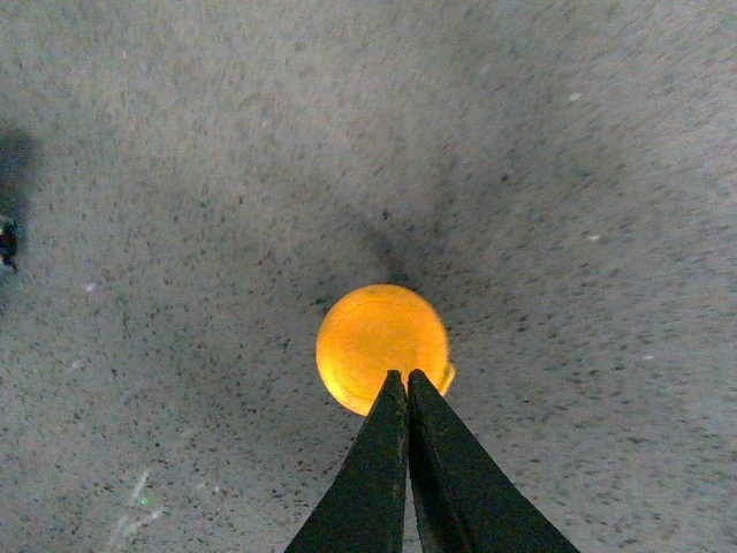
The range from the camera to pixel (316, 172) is 211 millimeters.
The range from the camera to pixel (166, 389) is 203 millimeters.
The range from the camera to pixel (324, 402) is 194 millimeters.
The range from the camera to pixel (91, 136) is 226 millimeters.
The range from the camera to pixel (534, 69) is 206 millimeters.
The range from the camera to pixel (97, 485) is 201 millimeters.
